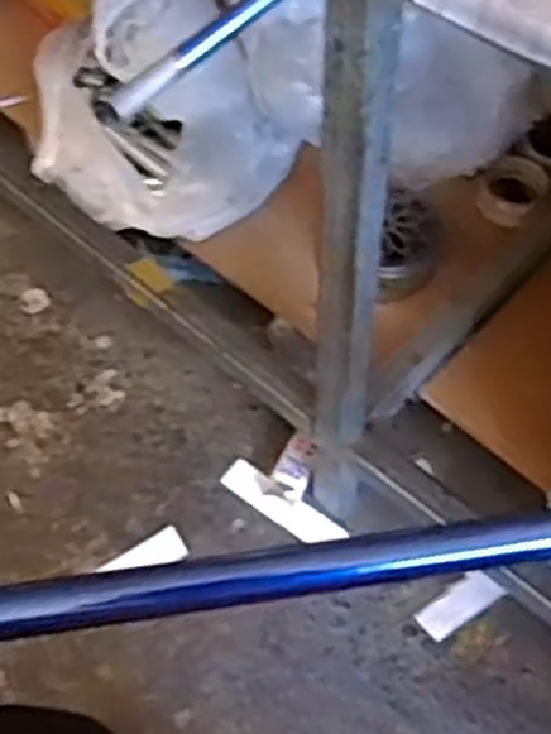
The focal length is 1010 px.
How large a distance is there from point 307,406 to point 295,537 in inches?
8.27

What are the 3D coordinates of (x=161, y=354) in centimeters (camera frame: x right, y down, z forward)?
(-15.0, -1.8, 131.5)

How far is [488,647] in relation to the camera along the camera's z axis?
1108 millimetres

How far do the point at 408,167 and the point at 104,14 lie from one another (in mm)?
403

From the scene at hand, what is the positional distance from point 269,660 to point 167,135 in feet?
2.03

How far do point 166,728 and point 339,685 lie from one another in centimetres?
18.7

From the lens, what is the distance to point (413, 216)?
1.17 m

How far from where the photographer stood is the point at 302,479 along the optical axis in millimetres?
1184

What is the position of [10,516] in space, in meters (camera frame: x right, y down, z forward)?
(-0.313, 0.174, 1.198)

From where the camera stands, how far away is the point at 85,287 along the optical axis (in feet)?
4.49

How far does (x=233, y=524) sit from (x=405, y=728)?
287mm

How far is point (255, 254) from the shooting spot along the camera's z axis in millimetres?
1220

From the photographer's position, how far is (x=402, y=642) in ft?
3.66

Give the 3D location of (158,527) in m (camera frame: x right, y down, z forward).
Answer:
(-0.136, 0.184, 1.182)

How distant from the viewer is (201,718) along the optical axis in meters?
1.08

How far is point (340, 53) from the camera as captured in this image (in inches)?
24.32

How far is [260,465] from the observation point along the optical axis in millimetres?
1215

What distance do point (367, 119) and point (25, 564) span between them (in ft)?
2.40
